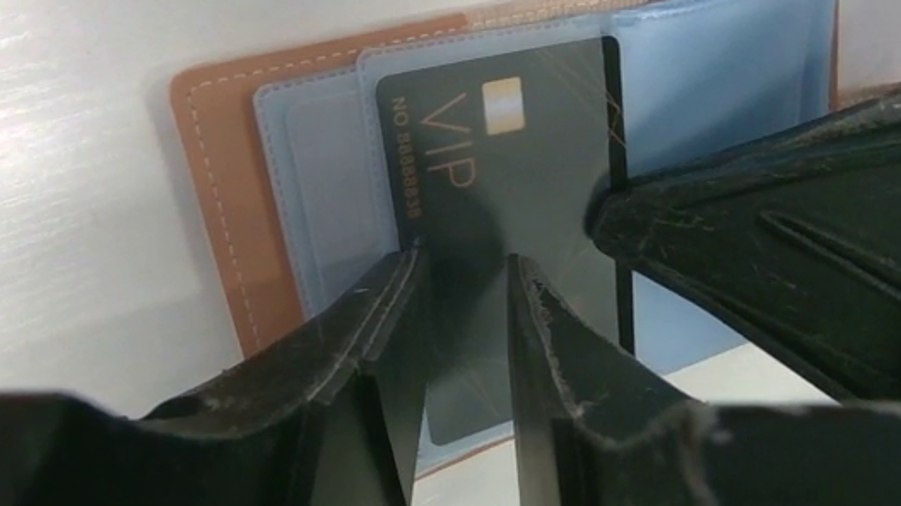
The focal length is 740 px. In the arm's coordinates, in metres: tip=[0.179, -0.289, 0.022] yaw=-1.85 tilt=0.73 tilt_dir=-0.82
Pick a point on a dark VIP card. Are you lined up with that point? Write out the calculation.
Dark VIP card: at (505, 122)
Where the gripper would land if it went straight down: (453, 255)
Error right in the picture ≈ 0.013 m
Error up in the picture ≈ 0.028 m
Picture right, in the arm's axes = (cos(yaw), sin(yaw)) = (cos(-1.85), sin(-1.85)) = (-0.276, -0.961)
Picture up, in the arm's axes = (-sin(yaw), cos(yaw)) = (0.961, -0.276)
Move = error right × picture right + error up × picture up = 0.013 × (-0.276, -0.961) + 0.028 × (0.961, -0.276) = (0.023, -0.020) m
Goal = tip + move = (0.179, -0.289) + (0.023, -0.020) = (0.202, -0.309) m
Distance to move = √(0.023² + (-0.020)²) = 0.030 m
Lined up (within 0.02 m)? 0.030 ≥ 0.02, so no
